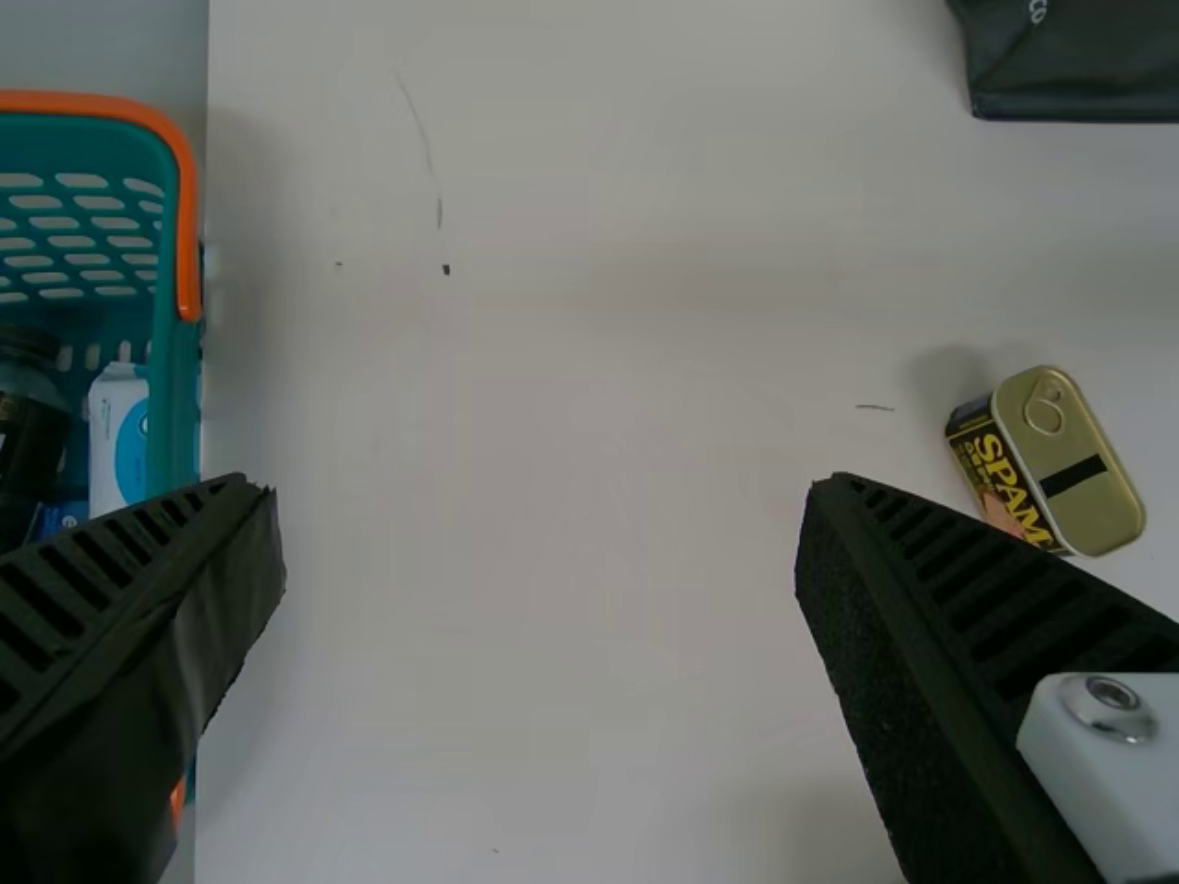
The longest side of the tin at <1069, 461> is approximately 98mm.
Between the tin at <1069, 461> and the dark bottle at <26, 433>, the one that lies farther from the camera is the dark bottle.
